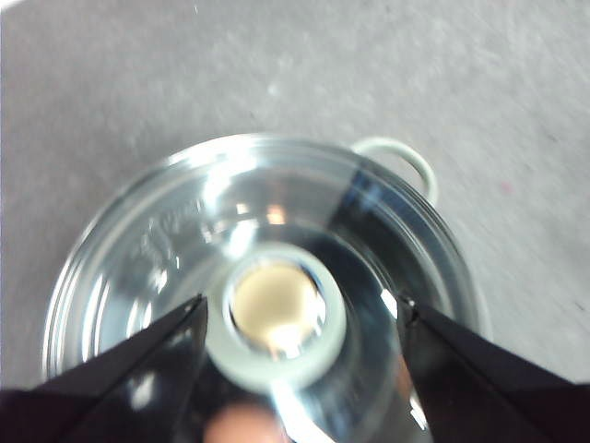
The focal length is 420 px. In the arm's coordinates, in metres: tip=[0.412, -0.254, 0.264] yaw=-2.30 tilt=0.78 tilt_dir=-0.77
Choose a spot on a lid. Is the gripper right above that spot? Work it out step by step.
Lid: pixel (298, 314)
Where the gripper would land: (296, 336)
Error right in the picture ~ 0.000 m
Error up in the picture ~ 0.008 m
Picture right, in the arm's axes = (cos(yaw), sin(yaw)) = (cos(-2.30), sin(-2.30)) = (-0.666, -0.746)
Picture up, in the arm's axes = (-sin(yaw), cos(yaw)) = (0.746, -0.666)
Move = error right * picture right + error up * picture up = 0.000 * (-0.666, -0.746) + 0.008 * (0.746, -0.666) = (0.006, -0.005) m
Goal = tip + move = (0.412, -0.254) + (0.006, -0.005) = (0.418, -0.259) m
Distance to move = sqrt(0.006**2 + (-0.005)**2) = 0.008 m
Lined up (within 0.02 m)? 0.008 < 0.02, so yes
